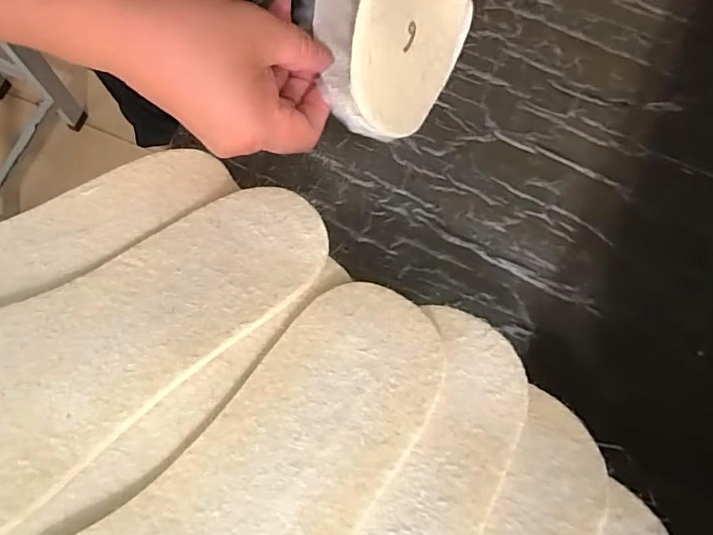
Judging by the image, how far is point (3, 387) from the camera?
0.21 meters

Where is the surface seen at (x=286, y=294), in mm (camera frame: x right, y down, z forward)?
(-33, 11, 243)

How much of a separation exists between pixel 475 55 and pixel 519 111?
4.5 cm

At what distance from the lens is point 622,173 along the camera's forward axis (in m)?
0.35

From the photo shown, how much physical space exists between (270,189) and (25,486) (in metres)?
0.17

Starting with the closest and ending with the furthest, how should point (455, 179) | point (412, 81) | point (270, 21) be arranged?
point (270, 21)
point (412, 81)
point (455, 179)

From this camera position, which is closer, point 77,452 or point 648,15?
point 77,452

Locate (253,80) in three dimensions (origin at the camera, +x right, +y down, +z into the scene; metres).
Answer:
(-0.048, -0.088, 0.236)

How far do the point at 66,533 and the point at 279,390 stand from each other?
0.315 ft

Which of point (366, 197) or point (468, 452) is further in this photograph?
point (366, 197)

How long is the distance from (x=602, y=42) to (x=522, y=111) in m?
0.08

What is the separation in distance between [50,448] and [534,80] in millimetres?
336

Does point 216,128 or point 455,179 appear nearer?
point 216,128

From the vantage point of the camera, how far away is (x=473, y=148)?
0.33m

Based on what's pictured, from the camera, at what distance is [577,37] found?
0.36 m

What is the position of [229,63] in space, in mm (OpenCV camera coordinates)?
(-58, -93, 227)

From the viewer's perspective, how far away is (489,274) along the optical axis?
1.064 ft

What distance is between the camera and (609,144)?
0.35m

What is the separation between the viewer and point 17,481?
8.03 inches

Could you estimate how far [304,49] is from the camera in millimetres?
262

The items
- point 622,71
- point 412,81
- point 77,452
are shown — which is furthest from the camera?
point 622,71

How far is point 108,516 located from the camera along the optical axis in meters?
0.20
